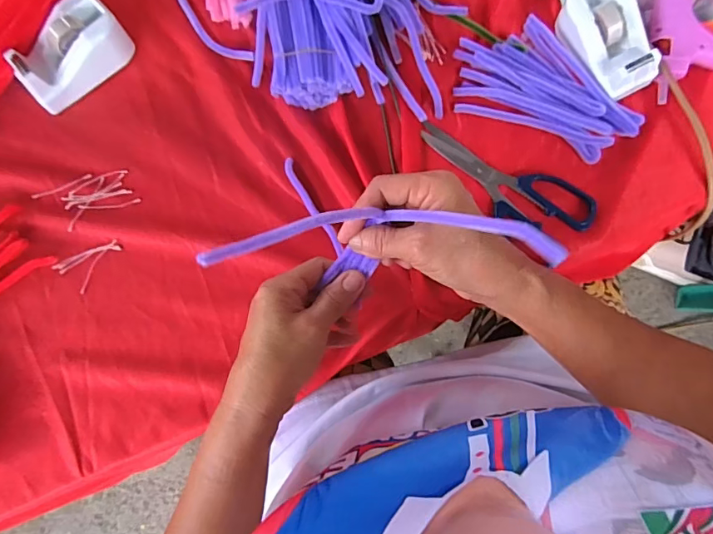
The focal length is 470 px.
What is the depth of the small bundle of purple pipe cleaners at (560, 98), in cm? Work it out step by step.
Opposite edges: (457, 49), (644, 124)
True size: about 18.2 cm
Apparent size = sqrt((644 - 457)^2 + (124 - 49)^2) = 201 px
Distance from the camera = focal length * true size / apparent size = 470 * 18.2 / 201 = 42.6 cm
